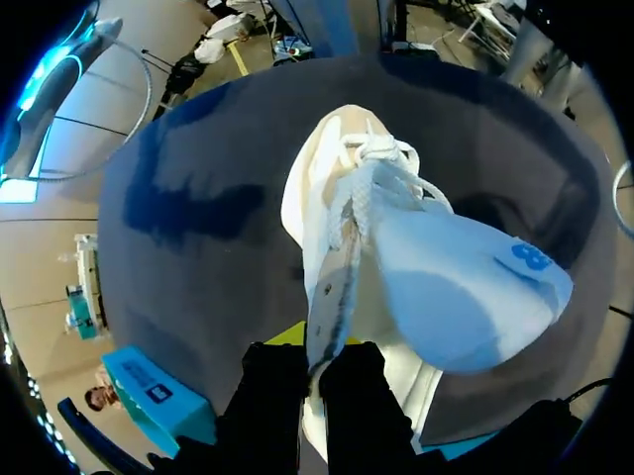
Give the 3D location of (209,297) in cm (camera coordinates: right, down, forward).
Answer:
(-16.6, 8.7, 29.2)

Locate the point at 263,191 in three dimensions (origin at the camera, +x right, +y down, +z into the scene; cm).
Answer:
(-6.7, -6.6, 26.0)

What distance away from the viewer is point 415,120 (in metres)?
0.204

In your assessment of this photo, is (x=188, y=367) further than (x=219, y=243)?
Yes

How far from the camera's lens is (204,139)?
290mm

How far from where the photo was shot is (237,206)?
0.271 meters

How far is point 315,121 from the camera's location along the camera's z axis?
238mm

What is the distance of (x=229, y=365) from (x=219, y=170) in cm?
31.8

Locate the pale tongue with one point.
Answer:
(466, 287)

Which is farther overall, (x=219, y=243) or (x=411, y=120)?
(x=219, y=243)

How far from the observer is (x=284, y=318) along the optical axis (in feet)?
0.840

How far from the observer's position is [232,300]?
0.913 ft

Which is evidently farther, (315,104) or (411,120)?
(315,104)

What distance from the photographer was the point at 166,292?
32.7 centimetres

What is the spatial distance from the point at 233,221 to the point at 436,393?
381mm

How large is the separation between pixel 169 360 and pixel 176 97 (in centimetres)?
232.1

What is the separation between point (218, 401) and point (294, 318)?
29.8 centimetres

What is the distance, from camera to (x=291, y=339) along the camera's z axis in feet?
0.309
